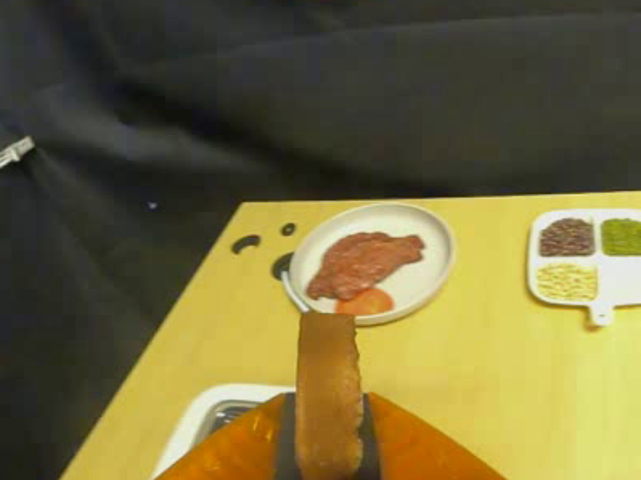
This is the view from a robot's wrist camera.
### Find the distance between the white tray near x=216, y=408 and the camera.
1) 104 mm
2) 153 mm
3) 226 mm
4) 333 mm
4)

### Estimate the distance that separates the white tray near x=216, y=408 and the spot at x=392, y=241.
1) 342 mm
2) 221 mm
1)

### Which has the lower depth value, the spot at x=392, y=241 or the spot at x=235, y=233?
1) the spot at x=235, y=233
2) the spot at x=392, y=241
2)

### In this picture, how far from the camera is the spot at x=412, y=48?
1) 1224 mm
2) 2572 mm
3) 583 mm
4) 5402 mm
3)

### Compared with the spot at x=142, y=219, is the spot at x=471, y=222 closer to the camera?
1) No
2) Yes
2)

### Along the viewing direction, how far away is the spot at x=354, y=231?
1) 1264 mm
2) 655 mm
2)

